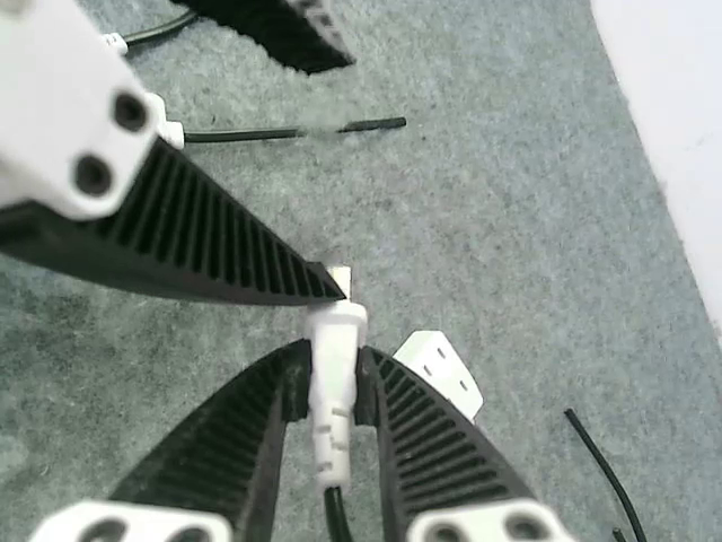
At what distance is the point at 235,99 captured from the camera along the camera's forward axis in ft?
0.818

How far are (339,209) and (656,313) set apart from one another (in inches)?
10.42

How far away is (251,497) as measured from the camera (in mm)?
77

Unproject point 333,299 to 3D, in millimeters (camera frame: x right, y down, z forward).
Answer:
(-9, 6, 114)

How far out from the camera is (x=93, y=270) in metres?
0.072

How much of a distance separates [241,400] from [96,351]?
12.6cm

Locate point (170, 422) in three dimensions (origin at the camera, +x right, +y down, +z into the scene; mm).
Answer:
(-80, 60, 205)

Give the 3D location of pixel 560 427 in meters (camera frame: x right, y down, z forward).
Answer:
(0.113, 0.093, 0.307)

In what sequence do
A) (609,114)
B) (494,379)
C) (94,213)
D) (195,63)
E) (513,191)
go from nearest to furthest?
(94,213) < (195,63) < (494,379) < (513,191) < (609,114)

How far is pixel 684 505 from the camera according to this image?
348 mm

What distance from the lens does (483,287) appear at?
0.991 ft

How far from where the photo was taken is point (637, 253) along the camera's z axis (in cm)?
38.8

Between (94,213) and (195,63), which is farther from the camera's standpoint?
(195,63)

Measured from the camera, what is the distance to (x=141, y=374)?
0.203 m

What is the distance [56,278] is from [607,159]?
373mm

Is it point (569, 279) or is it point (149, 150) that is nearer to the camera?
point (149, 150)

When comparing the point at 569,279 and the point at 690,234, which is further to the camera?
the point at 690,234

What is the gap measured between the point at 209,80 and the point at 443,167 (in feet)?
0.460

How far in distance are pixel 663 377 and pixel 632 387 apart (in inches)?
1.52

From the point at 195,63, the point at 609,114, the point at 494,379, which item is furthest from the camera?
the point at 609,114

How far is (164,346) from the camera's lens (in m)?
0.209

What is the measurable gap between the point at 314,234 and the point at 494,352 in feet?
0.415

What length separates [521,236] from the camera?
328mm
